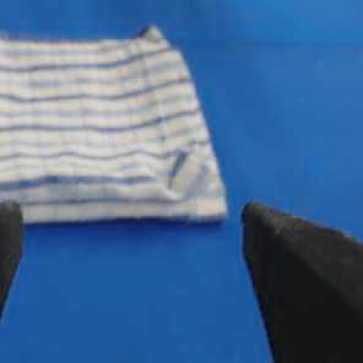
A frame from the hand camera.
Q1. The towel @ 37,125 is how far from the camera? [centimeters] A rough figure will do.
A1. Somewhere near 43 cm.

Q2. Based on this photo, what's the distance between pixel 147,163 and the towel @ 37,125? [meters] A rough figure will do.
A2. My estimate is 0.07 m.

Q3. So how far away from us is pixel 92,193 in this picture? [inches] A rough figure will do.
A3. Looks like 15 in.

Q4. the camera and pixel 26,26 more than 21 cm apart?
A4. Yes

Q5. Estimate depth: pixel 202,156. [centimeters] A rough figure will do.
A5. 42 cm, roughly.

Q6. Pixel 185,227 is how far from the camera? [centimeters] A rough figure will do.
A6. 40 cm, roughly.

